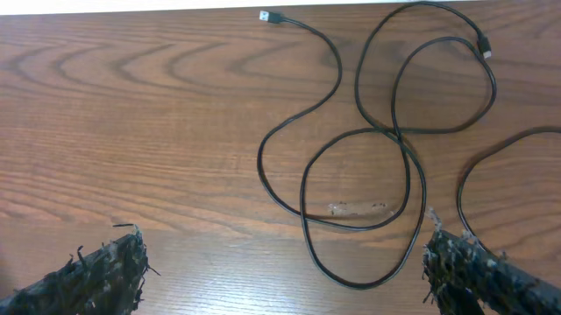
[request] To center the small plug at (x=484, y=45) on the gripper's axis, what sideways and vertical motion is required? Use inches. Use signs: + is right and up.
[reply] [10.9, 2.0]
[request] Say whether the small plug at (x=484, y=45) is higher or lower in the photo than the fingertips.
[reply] higher
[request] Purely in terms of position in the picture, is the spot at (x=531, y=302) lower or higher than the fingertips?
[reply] lower
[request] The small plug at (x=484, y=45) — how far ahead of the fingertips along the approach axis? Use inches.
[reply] 13.3
